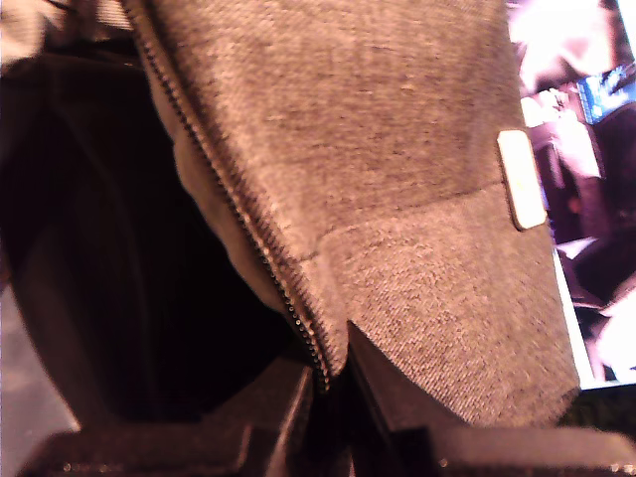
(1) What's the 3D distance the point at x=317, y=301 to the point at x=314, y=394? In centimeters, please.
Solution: 2.1 centimeters
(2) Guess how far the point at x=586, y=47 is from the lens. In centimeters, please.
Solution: 50.4 centimeters
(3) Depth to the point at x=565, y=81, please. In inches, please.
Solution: 20.3 inches
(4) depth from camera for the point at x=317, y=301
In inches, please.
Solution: 4.0 inches
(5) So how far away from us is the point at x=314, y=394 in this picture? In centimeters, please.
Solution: 10.3 centimeters
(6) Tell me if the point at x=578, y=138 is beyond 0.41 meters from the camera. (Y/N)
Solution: Y
